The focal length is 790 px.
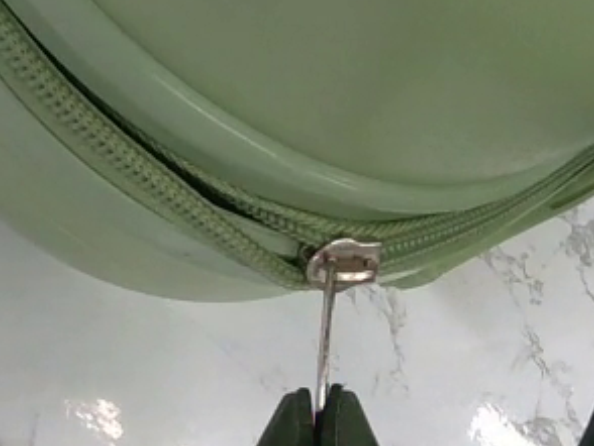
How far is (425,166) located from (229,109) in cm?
3.5

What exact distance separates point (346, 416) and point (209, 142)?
0.05 metres

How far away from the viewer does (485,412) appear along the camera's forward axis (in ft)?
1.04

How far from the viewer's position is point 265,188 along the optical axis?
0.14 metres

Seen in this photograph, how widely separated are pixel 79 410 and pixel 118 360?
1.9 centimetres

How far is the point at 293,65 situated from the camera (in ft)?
0.41

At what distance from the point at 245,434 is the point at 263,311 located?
0.04m

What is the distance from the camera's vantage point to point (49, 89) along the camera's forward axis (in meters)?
0.14

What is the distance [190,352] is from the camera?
25.3 centimetres

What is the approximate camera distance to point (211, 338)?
258 millimetres

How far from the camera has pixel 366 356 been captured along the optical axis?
29.0 cm

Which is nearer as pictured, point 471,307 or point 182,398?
point 182,398

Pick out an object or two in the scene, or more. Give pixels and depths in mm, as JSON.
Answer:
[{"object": "slider", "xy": [342, 261], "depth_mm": 151}, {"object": "luggage", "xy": [437, 5], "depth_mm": 114}]

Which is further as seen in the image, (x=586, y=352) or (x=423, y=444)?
(x=586, y=352)

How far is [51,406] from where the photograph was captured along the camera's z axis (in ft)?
0.74

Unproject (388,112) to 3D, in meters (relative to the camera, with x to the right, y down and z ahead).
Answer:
(0.015, -0.018, 0.130)

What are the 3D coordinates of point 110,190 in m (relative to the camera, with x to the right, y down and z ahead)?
(-0.034, -0.006, 0.147)

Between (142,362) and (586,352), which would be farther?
(586,352)
